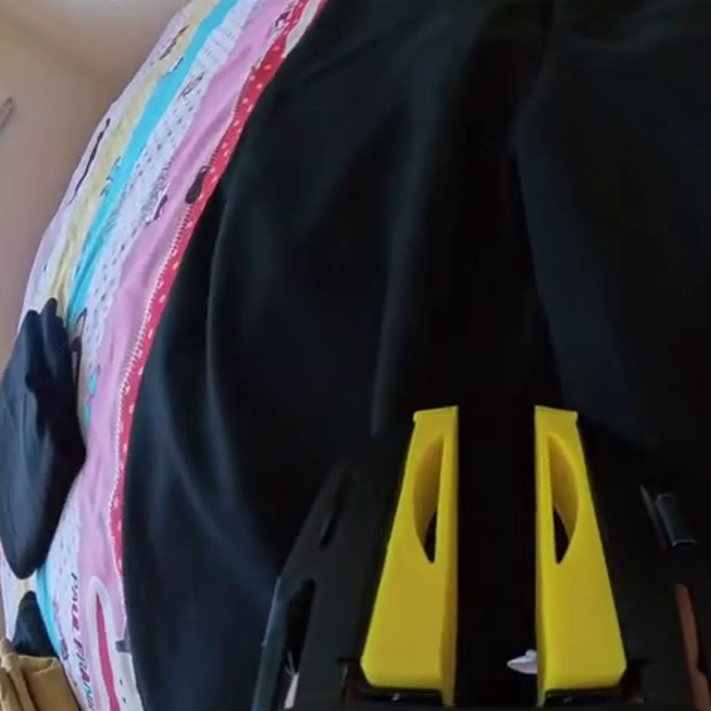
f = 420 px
Estimate the camera's range to the surface at 662,680.
1.5 in

Depth to the surface at 311,404, please.
6.8 in

What depth would a depth sensor at the camera report for the surface at 150,608?
8.7 in

Need depth of the surface at 335,127 from the camera.
8.5 in

How far is the surface at 336,411 from me, looking through this camera?
6.5 in

Calculate the distance from the surface at 335,127 to the surface at 150,608.
11.5 in

